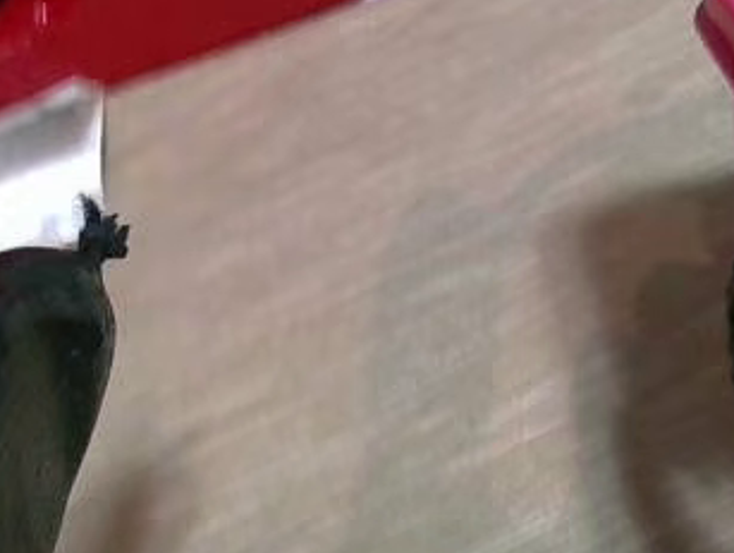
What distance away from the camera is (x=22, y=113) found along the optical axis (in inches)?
11.45

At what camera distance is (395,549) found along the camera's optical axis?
15.5 centimetres

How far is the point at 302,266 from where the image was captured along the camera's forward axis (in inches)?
8.56

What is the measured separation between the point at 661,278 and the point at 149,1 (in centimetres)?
18.3

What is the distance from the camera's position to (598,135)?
0.220 metres

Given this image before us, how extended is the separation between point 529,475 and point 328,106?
0.141 metres

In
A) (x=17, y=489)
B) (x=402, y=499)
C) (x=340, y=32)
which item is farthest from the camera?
(x=340, y=32)

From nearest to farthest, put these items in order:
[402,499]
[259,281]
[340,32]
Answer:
[402,499]
[259,281]
[340,32]

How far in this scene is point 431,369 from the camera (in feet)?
0.594

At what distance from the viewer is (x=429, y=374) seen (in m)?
0.180

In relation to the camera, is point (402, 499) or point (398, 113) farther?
point (398, 113)

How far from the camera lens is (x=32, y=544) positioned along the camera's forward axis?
8.1 centimetres

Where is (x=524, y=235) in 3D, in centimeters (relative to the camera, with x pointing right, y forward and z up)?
(3.2, 20.2, 0.9)

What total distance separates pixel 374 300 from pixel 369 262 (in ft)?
0.041

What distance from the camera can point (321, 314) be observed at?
0.202 meters

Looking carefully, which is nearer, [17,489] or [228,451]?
[17,489]

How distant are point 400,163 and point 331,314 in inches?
2.08

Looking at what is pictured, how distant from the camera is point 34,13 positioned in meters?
0.282

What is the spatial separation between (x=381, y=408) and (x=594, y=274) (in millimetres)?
48

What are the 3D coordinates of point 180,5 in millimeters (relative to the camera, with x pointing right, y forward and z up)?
(-58, 293, 83)

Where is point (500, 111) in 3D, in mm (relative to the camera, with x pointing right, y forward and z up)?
(33, 241, 41)

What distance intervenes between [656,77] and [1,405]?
7.61 inches
